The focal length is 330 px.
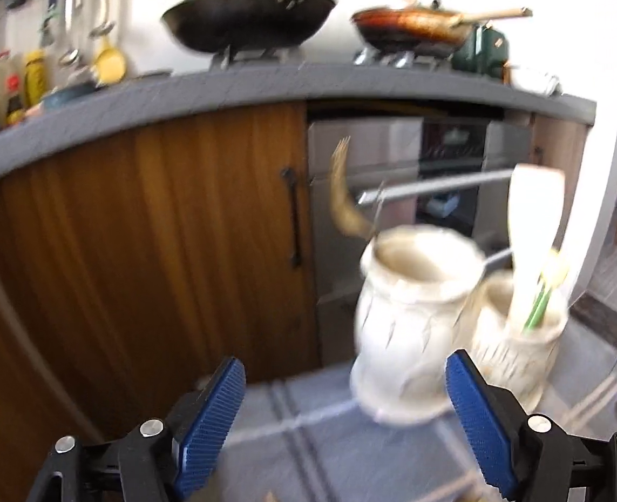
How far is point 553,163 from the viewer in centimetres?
73.9

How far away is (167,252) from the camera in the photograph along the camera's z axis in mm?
404

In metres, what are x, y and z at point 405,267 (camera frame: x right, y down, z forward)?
(0.072, 0.012, 0.241)

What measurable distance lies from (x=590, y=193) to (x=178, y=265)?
1.23m

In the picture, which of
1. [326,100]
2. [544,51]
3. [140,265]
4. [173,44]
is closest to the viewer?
[140,265]

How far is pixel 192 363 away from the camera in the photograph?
1.612ft

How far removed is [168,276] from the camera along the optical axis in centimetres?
41.8

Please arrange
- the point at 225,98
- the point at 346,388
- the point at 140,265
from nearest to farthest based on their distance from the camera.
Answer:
the point at 346,388, the point at 225,98, the point at 140,265

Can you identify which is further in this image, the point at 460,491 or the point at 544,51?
the point at 544,51

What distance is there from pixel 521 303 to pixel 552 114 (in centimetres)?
68.6

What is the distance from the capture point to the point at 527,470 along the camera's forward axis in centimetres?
5.1

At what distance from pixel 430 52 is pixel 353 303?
2.089 feet

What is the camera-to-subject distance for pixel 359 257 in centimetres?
55.7

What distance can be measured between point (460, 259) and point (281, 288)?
33.2cm

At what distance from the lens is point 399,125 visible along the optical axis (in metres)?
0.48

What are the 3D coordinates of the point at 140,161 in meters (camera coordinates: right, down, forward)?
(-0.196, -0.105, 0.342)

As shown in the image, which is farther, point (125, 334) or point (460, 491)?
point (125, 334)

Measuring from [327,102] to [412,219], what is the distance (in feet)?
0.84

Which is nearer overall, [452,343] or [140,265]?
[452,343]

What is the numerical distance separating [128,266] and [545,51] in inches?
53.85

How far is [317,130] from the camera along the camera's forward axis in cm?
42.7

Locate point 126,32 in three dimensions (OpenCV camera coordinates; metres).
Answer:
(-0.498, -0.578, 0.641)

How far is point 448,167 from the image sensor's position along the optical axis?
562mm
